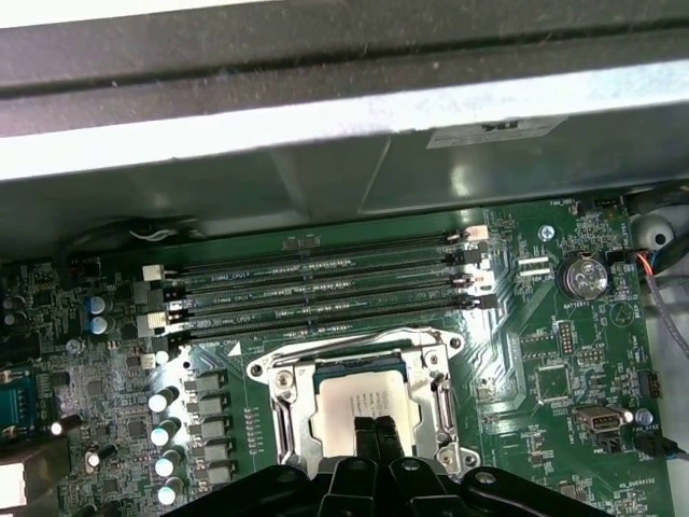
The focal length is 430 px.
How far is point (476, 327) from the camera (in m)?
0.204
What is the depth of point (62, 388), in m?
0.195
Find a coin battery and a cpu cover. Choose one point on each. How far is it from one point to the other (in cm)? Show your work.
Coin battery: at (586, 275), depth ≈ 20.1 cm
Cpu cover: at (282, 403), depth ≈ 19.4 cm
Offset in the image plane ≈ 15.4 cm
Depth offset = 20.1 - 19.4 = 0.7 cm
Straight-line distance = √(offset in the image plane² + depth offset²) = √(15.4² + 0.7²) = 15.4 cm
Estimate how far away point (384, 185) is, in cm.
14.4
